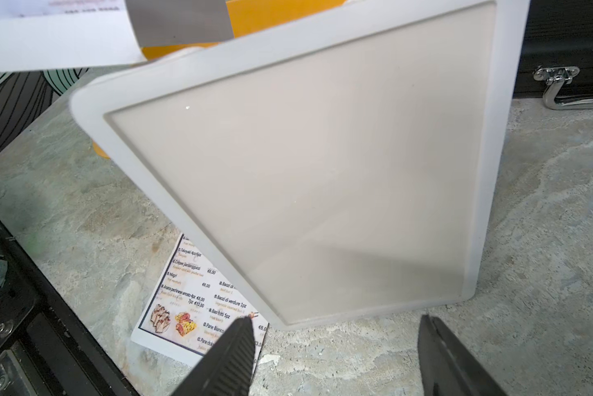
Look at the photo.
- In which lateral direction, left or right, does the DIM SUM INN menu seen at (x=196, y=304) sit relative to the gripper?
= left
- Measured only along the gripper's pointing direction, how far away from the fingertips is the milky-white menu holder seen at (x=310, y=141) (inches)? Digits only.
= 1.9
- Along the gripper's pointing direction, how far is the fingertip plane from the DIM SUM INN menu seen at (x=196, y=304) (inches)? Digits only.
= 5.0
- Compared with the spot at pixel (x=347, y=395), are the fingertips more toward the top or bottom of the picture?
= top
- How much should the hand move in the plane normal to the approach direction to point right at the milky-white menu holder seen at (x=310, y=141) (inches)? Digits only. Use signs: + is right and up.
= [-0.3, 1.9]
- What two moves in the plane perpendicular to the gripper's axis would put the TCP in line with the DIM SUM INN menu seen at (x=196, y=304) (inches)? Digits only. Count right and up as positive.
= [-5.2, -5.4]
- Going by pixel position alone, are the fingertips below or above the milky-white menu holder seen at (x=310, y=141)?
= below
